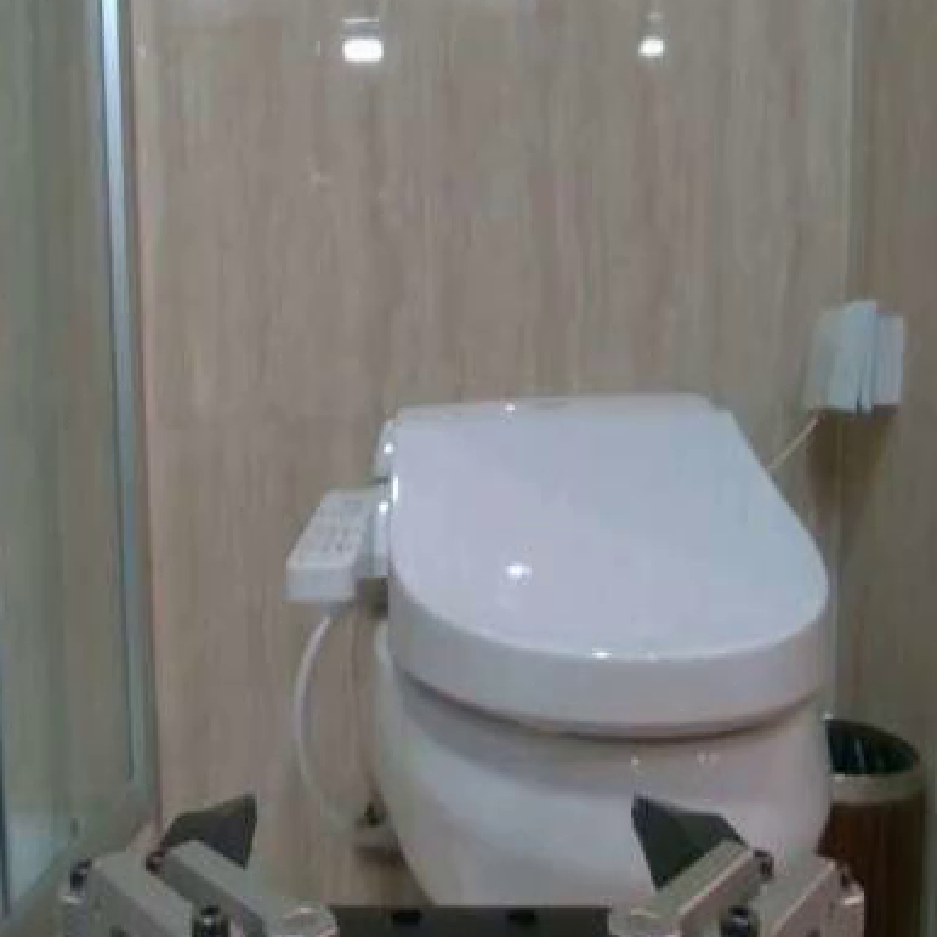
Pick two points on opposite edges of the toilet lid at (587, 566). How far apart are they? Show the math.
Actual size ≈ 34.9 cm
Opposite edges: (391, 573), (818, 558)
Size in pixels = √((818 - 391)² + (573 - 558)²) = 427 px
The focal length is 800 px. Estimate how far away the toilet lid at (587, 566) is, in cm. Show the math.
Depth = focal length × actual size / size in pixels = 800 × 34.9 / 427 = 65.4 cm
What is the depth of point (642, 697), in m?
0.523
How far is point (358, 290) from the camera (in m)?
1.229
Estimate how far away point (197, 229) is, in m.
1.225
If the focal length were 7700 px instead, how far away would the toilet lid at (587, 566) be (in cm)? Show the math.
Depth = focal length × actual size / size in pixels = 7700 × 34.9 / 427 = 629.3 cm
